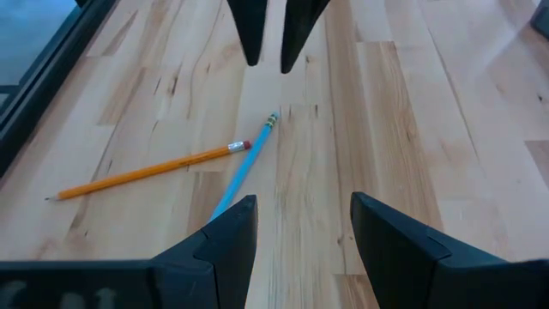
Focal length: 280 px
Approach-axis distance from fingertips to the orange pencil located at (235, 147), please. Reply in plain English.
The approach depth from the fingertips to the orange pencil located at (235, 147) is about 5.9 in.
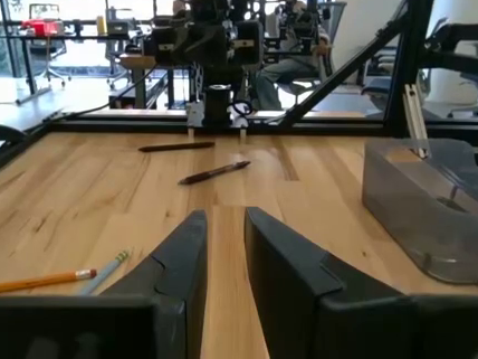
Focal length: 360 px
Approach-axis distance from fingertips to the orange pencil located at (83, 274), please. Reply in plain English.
The approach depth from the fingertips to the orange pencil located at (83, 274) is about 7.8 in.
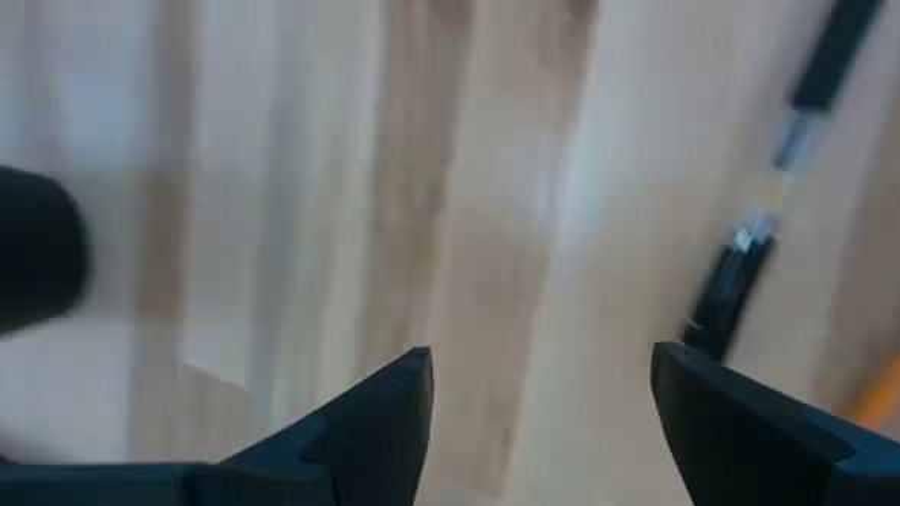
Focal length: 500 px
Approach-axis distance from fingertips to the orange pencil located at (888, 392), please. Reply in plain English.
The approach depth from the fingertips to the orange pencil located at (888, 392) is about 1.3 in.
